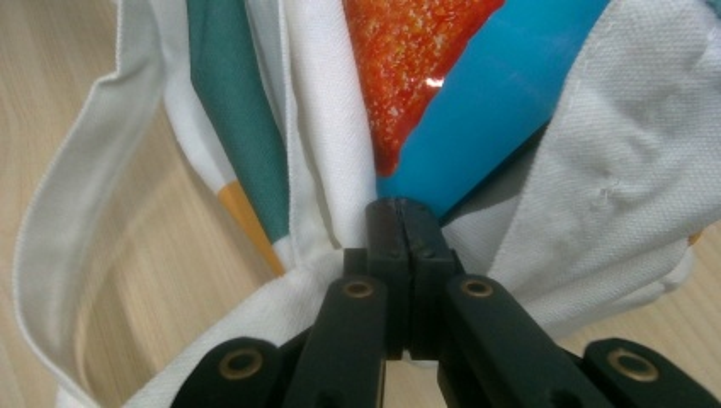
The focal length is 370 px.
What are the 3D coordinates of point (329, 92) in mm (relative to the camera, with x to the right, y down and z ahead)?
(-8, -31, 101)

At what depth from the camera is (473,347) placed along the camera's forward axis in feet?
0.20

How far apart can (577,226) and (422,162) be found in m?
0.04

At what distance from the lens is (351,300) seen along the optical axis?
6.9cm

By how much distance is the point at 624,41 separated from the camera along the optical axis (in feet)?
0.24

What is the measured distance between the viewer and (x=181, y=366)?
0.286ft

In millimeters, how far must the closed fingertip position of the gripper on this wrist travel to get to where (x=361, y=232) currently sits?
9

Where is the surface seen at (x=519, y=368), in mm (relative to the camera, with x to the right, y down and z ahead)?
(23, 23, 52)

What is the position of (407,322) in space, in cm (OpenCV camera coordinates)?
(1.1, 2.5, 8.0)

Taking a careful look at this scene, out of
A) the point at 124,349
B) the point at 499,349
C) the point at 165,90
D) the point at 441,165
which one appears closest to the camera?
the point at 499,349

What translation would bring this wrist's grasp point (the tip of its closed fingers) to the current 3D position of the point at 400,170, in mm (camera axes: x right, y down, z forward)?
(4, -19, 1)

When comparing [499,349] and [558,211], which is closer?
[499,349]

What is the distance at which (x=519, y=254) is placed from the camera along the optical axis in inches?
3.53

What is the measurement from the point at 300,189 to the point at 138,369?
0.11m

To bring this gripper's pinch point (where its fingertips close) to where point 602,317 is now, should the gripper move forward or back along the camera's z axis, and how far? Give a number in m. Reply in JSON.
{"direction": "forward", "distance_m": 0.041}

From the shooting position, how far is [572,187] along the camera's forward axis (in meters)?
0.08

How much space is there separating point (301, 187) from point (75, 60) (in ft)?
0.56

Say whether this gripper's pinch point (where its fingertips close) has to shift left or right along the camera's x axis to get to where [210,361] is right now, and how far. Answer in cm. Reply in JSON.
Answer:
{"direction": "left", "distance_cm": 3.2}

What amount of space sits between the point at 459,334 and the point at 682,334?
158mm

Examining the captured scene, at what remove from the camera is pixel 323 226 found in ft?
0.41

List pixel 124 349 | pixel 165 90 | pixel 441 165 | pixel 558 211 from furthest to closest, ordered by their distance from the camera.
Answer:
pixel 165 90 > pixel 124 349 > pixel 441 165 > pixel 558 211

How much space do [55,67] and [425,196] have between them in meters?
0.21

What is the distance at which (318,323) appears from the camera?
6.3 centimetres

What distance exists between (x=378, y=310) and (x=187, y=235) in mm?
130

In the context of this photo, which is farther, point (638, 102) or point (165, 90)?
point (165, 90)

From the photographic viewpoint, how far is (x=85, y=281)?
0.529 feet

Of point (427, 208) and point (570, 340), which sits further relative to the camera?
point (570, 340)
